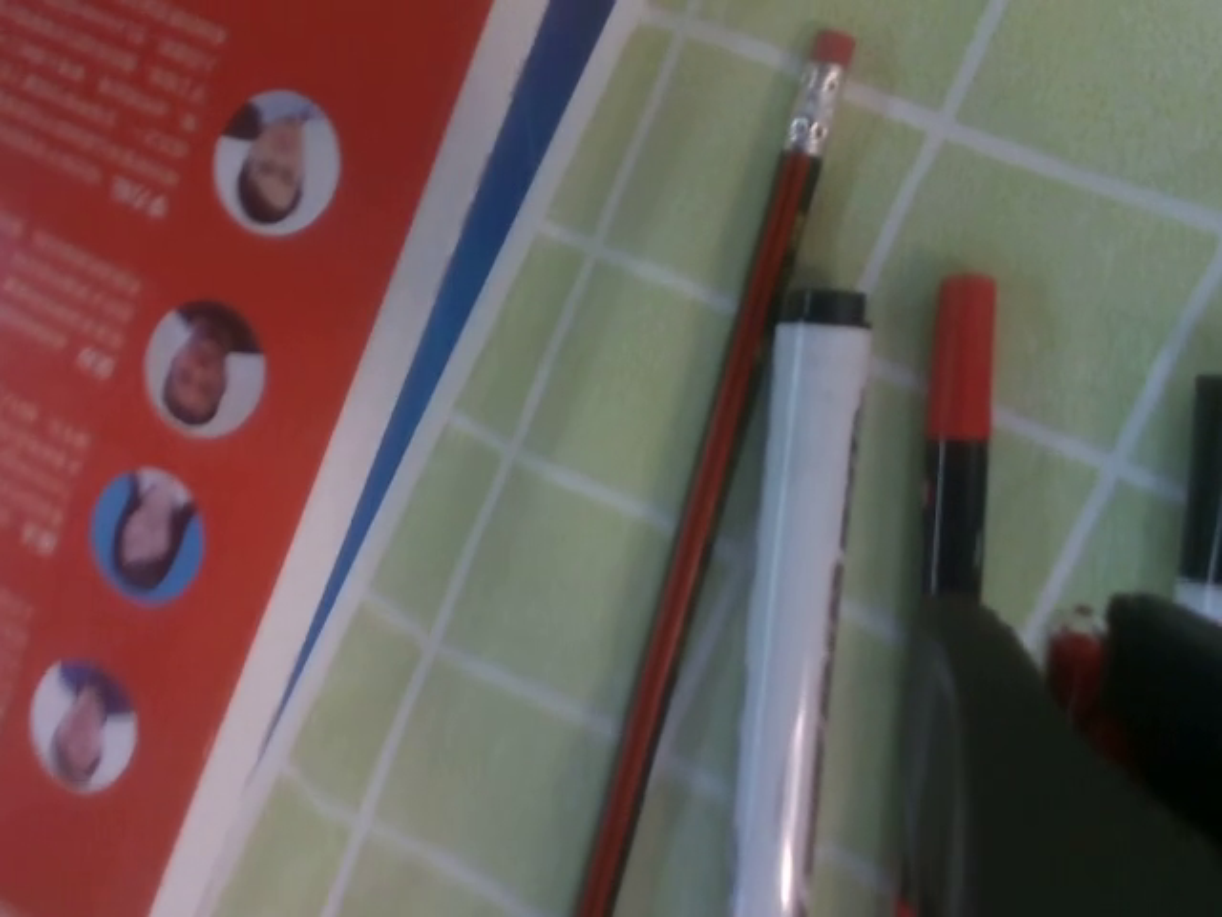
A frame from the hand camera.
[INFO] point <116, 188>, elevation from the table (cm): 2.9
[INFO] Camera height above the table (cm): 20.5
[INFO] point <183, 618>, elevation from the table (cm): 2.8
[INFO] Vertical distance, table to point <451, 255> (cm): 1.6
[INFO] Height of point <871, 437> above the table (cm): 0.0
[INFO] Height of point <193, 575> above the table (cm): 2.8
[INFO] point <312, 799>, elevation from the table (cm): 0.0
